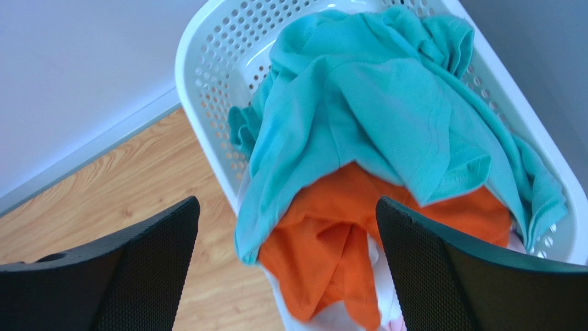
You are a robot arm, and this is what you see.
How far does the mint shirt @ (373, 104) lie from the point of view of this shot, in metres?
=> 0.211
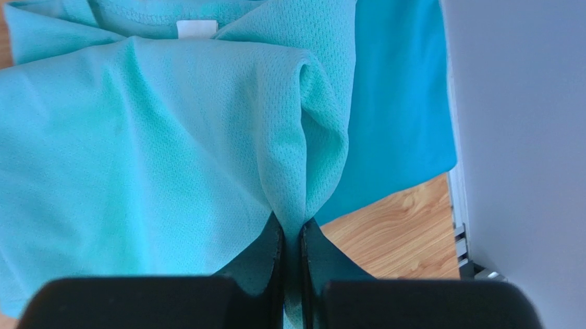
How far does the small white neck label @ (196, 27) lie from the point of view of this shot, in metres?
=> 0.207
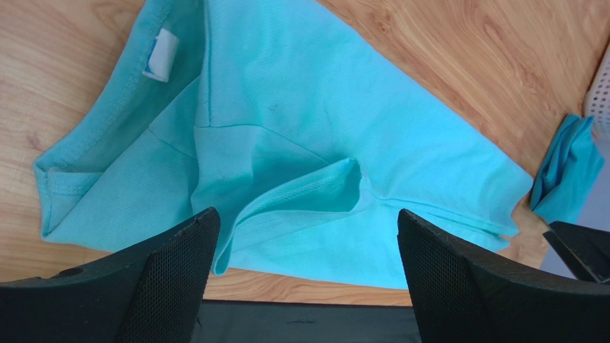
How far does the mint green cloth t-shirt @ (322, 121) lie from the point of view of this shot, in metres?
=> 0.258
